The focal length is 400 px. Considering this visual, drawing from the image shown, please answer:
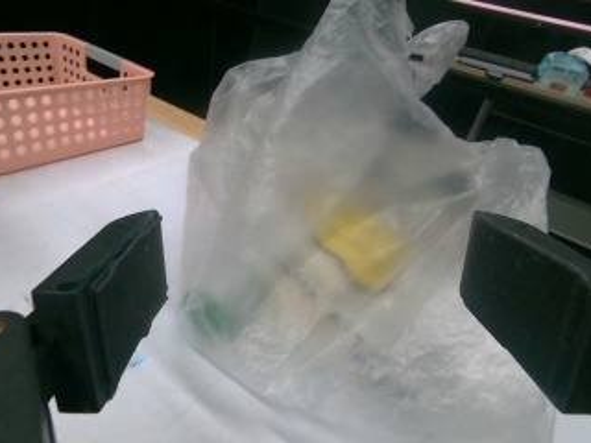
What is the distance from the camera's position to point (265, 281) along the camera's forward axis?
0.254 m

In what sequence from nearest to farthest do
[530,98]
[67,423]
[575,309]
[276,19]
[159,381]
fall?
1. [575,309]
2. [67,423]
3. [159,381]
4. [530,98]
5. [276,19]

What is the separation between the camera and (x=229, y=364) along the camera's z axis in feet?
0.814

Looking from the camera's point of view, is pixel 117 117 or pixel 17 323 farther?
pixel 117 117

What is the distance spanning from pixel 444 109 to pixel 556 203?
533mm

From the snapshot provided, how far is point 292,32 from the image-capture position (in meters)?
1.172

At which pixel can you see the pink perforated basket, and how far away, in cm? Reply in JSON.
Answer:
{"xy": [2, 102], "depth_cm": 34.3}

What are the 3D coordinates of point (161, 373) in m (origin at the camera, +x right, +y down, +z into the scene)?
(-0.081, 0.092, 0.239)

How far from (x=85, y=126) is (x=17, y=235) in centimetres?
15.7

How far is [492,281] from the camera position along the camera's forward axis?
0.092 m

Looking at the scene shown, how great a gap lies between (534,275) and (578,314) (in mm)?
11

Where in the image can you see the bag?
[351, 240]

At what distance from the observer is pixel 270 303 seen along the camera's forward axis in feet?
0.843

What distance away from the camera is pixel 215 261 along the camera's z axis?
253 millimetres

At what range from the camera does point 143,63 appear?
135.3 cm

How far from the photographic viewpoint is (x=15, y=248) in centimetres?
30.2

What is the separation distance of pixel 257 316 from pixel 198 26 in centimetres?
135.0

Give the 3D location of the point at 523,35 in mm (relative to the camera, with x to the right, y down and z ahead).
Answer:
(749, -611, 1335)

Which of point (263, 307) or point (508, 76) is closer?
point (263, 307)
